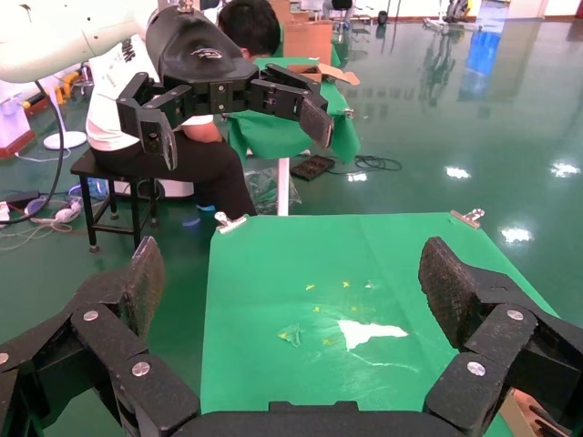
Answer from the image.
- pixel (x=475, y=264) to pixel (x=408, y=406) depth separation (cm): 26
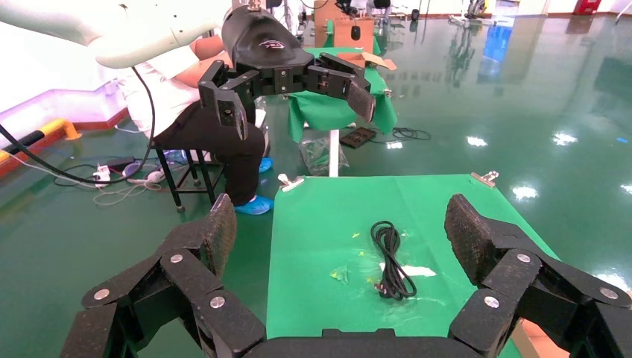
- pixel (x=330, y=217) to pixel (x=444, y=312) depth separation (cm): 21
